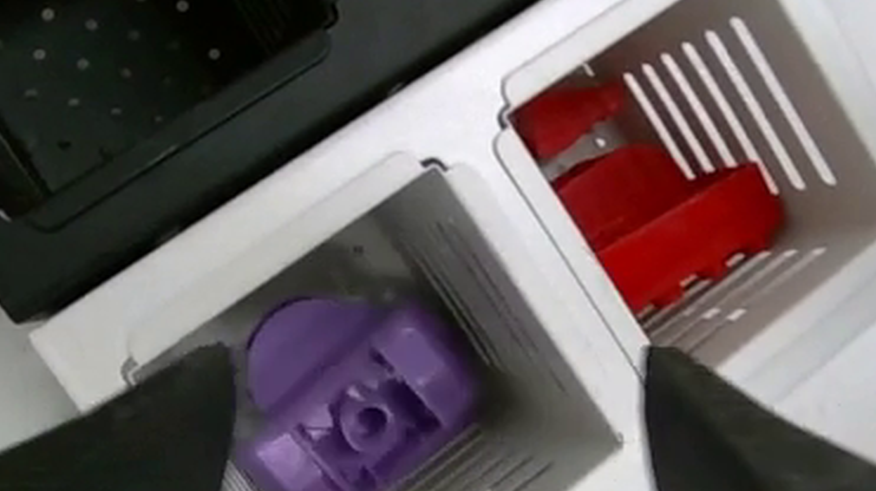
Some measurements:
Query: Is the target, the purple lego, left or right of where the fingers are?
Result: Left
Query: Lateral offset, tool tip to the white bin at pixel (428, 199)?
Result: Left by 0.003 metres
Query: how much further does the gripper need to advance to be level with the white bin
Result: 0.065 metres
